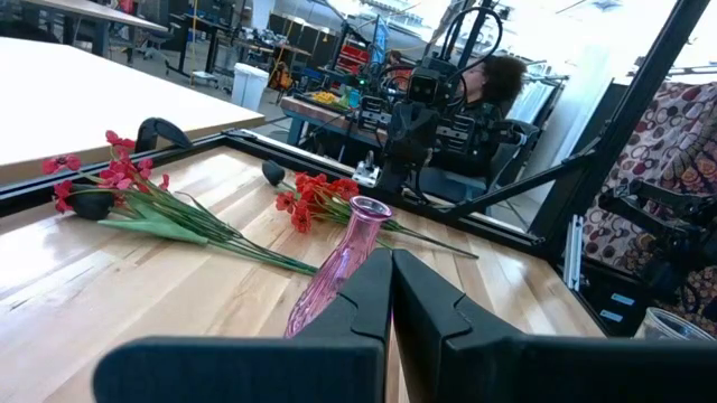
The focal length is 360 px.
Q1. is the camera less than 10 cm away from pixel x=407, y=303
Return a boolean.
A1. true

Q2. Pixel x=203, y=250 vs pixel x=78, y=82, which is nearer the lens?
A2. pixel x=203, y=250

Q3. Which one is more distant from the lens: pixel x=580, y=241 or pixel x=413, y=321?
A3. pixel x=580, y=241

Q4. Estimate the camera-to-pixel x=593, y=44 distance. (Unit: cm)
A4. 434.8 cm

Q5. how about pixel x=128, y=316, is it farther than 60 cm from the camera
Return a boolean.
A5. false

